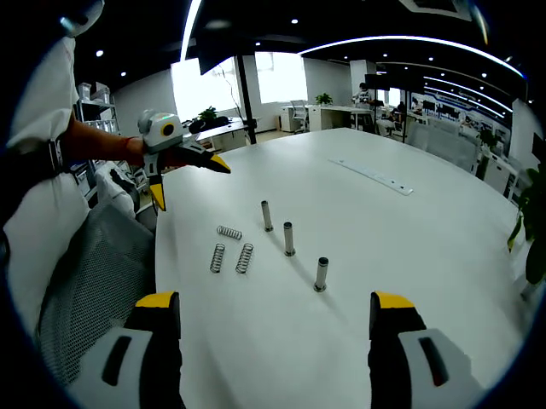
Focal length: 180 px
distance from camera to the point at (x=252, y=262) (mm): 272
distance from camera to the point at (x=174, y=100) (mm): 3213
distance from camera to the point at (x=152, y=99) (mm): 2905
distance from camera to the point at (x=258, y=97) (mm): 4260
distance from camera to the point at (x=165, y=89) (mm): 2949
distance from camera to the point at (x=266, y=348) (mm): 161
